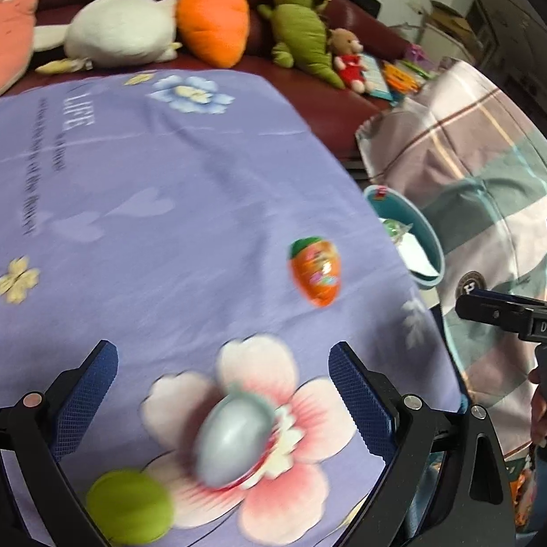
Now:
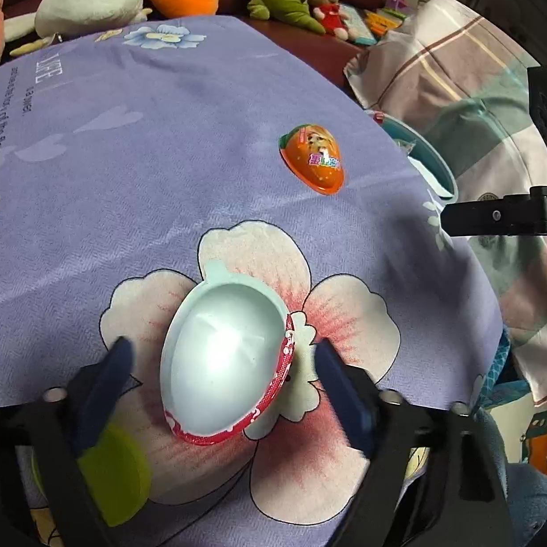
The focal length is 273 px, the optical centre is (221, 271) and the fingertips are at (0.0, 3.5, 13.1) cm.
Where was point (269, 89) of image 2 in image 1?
[287, 181]
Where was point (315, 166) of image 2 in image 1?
[315, 285]
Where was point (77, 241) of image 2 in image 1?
[117, 336]
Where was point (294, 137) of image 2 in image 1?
[302, 252]
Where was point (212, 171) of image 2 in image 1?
[232, 280]
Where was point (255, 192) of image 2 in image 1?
[266, 306]
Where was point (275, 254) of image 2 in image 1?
[274, 362]
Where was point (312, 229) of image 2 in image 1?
[306, 339]
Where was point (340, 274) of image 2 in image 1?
[320, 377]
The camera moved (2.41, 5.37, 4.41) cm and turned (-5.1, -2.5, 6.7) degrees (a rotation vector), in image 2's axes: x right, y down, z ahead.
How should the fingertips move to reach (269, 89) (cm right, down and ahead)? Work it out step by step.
In image 1: (287, 181)
Lens distortion: too large to triangulate
Estimated depth ≈ 23.8 cm
Right of the camera ≈ 5.1 cm
Down from the camera ≈ -19.2 cm
Offset = (right, down, depth) - fingertips = (5.1, -19.2, 23.8) - (0.0, 3.5, 13.1) = (5.1, -22.7, 10.7) cm
If I closed now, would that point be between the fingertips? no
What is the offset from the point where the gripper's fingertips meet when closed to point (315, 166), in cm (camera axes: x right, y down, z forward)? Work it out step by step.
In image 1: (315, 285)
Lens distortion: too large to triangulate
Estimated depth ≈ 17.3 cm
Right of the camera ≈ 6.6 cm
Down from the camera ≈ -7.3 cm
Offset = (right, down, depth) - fingertips = (6.6, -7.3, 17.3) - (0.0, 3.5, 13.1) = (6.6, -10.8, 4.2) cm
If I closed now, would that point be between the fingertips? no
